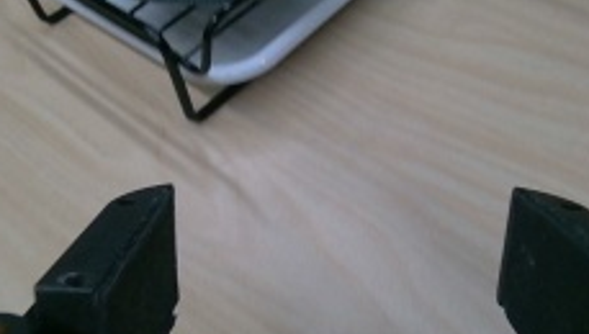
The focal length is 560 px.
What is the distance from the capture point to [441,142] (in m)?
0.20

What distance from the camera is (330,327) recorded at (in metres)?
0.17

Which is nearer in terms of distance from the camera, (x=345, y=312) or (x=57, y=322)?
(x=57, y=322)

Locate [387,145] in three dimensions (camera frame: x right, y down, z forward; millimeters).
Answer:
(34, -8, 205)

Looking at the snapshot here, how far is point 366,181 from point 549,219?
110 millimetres

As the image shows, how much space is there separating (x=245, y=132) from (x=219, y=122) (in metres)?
0.01

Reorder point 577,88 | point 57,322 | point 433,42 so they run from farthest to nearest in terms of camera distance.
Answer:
point 433,42
point 577,88
point 57,322

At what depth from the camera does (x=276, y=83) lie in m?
0.23

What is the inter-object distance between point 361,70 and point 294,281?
95 millimetres

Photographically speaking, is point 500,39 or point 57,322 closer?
point 57,322

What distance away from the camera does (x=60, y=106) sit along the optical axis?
233 millimetres

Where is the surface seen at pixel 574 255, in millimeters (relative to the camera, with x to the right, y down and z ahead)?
(40, 13, 80)

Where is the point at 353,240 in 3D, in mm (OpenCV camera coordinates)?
(19, 24, 183)

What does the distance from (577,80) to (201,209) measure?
0.15m

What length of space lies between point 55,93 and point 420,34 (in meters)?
0.16

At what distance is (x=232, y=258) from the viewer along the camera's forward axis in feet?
0.60

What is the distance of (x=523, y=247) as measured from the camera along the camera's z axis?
95 mm

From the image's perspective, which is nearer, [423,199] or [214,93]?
[423,199]

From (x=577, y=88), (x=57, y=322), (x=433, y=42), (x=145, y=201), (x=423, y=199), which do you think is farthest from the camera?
(x=433, y=42)

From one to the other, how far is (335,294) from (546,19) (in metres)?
0.15

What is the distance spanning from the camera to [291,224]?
0.19m

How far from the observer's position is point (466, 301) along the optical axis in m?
0.17

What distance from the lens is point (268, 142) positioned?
0.693 ft
